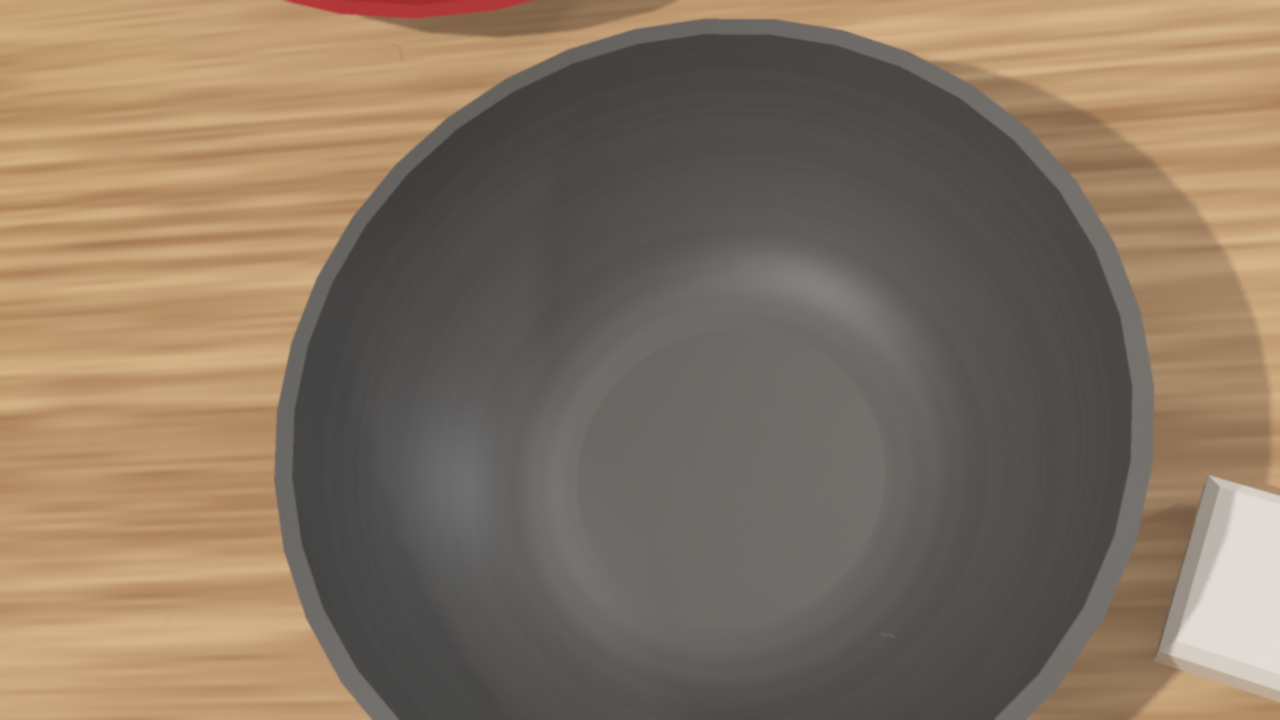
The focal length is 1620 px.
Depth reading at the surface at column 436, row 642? 261 millimeters
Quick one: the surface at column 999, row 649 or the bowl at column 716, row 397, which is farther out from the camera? the bowl at column 716, row 397
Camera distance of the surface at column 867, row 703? 253 millimeters
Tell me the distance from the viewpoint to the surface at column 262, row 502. 301 millimeters
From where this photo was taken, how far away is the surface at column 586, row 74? 274 millimeters
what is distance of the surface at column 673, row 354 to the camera 292 millimeters
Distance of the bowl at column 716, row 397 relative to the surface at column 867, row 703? 62 millimeters
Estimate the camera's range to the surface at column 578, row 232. 291 millimeters
